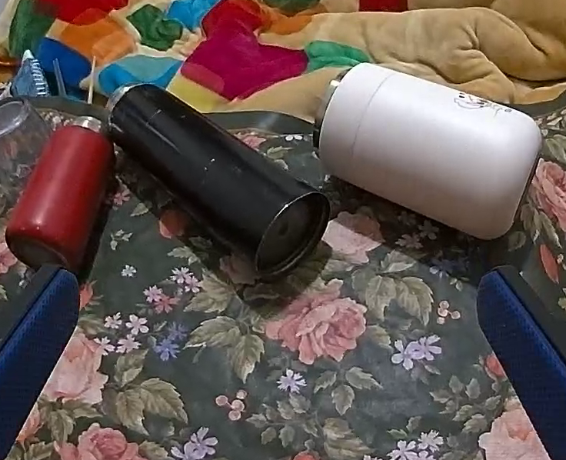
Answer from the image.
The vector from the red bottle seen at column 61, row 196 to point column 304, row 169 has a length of 18.5 centimeters.
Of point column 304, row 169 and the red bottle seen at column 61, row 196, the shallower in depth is the red bottle seen at column 61, row 196.
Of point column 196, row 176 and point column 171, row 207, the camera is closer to point column 196, row 176.
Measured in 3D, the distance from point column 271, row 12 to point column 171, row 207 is 49.8 centimeters.
